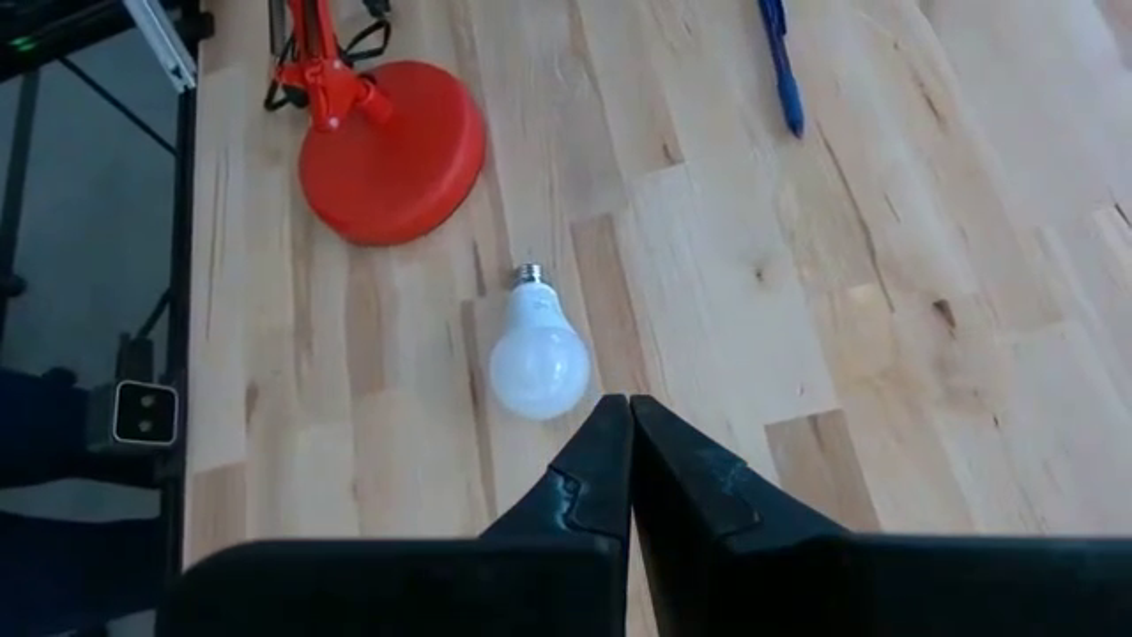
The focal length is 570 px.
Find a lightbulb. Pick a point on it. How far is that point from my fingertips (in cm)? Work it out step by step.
Where the fingertips would meet: pixel (631, 417), depth ≈ 10.9 cm
Lightbulb: pixel (540, 356), depth ≈ 31.7 cm
Forward = object depth − fingertip depth = 31.7 − 10.9 = 20.8 cm
Right of the fingertips ≈ -3.0 cm
Down from the fingertips ≈ 0.2 cm
Distance = √(forward² + right² + down²) = √(20.8² + (-3.0)² + 0.2²) = 21.0 cm
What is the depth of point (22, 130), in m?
1.852
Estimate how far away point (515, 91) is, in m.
0.439
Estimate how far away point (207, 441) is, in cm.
42.0
